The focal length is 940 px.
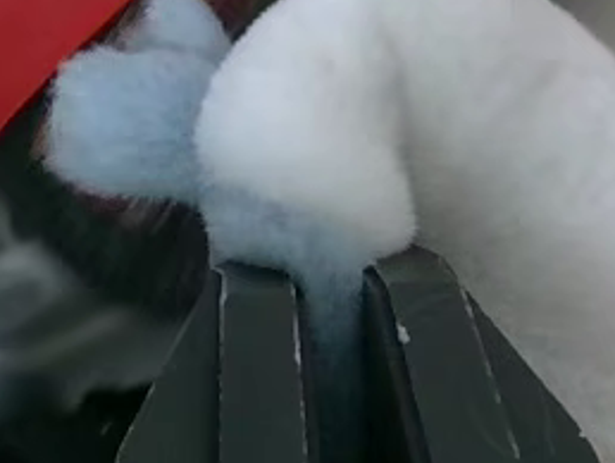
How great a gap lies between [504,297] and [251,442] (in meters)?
0.05

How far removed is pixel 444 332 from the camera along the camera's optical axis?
7.5cm

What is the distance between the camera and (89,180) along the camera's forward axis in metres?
0.10

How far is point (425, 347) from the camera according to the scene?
0.07m

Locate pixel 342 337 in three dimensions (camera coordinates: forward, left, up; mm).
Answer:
(82, -3, -9)

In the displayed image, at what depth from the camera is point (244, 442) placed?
0.215ft

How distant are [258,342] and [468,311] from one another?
1.7 centimetres

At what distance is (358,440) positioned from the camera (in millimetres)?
80

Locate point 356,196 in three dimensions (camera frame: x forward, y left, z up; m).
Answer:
(0.084, -0.004, 0.003)

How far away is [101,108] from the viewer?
0.311 ft

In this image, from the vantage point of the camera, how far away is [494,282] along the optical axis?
103mm

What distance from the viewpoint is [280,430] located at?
0.07 m

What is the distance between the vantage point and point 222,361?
71mm

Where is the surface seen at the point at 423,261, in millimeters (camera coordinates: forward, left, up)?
(84, -10, -3)

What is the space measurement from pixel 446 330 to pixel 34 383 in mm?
332
